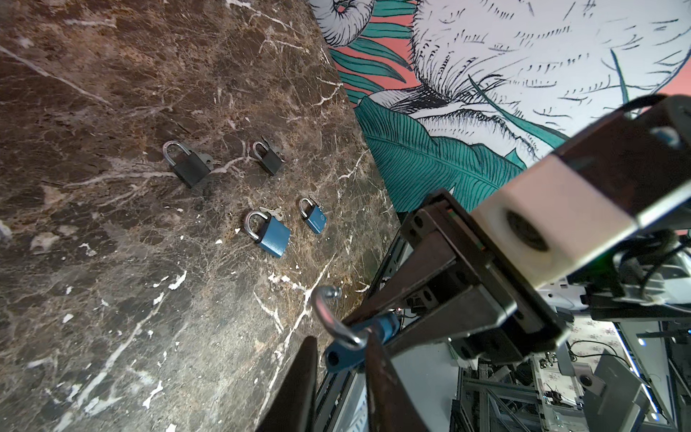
Give the straight-line distance between the small silver key near (274,213) and the tool tip. [inches]
Answer:
about 11.7 inches
Give the straight-line distance between the small blue padlock near (314,217) and the tool tip. [inches]
Answer:
about 13.1 inches
